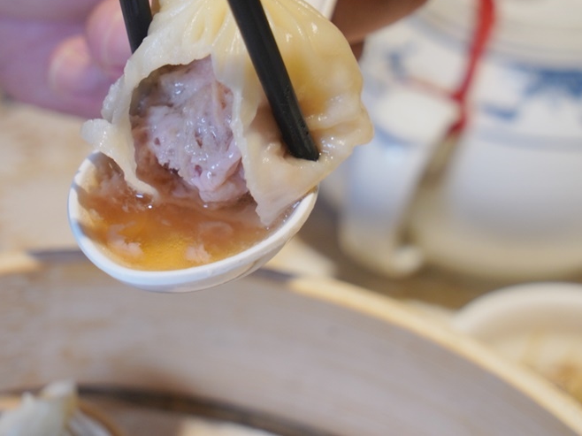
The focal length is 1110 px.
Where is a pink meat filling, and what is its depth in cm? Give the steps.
Pixel: (189, 130)
Endpoints: (158, 70), (225, 201)
Apparent span = sqrt((225 - 158)^2 + (201 - 70)^2) = 147 px
Real span ≈ 3.2 cm
Distance from the camera = focal length * real span / apparent span = 1110 * 3.2 / 147 = 24.2 cm
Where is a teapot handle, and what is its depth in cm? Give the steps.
Pixel: (391, 178)
Endpoints: (366, 264), (418, 91)
Apparent span = sqrt((418 - 366)^2 + (264 - 91)^2) = 181 px
Real span ≈ 5.8 cm
Distance from the camera = focal length * real span / apparent span = 1110 * 5.8 / 181 = 35.6 cm
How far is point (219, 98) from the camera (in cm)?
23.7
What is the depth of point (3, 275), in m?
0.318
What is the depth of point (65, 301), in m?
0.330
